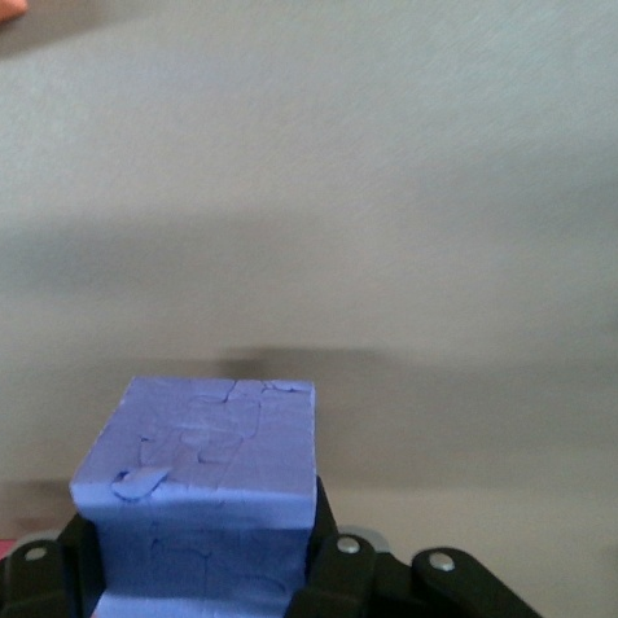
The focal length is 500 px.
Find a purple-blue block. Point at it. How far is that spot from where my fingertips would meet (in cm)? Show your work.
Where the fingertips would meet: at (209, 495), depth ~ 16.4 cm
Purple-blue block: at (194, 480), depth ~ 11.9 cm
Forward = object depth - fingertip depth = 11.9 - 16.4 = -4.5 cm
Right of the fingertips ~ -0.1 cm
Down from the fingertips ~ -2.0 cm
Straight-line distance = sqrt(forward**2 + right**2 + down**2) = sqrt((-4.5)**2 + (-0.1)**2 + (-2.0)**2) = 4.9 cm
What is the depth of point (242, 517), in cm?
11.7
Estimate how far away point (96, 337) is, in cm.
21.9
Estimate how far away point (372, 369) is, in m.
0.208
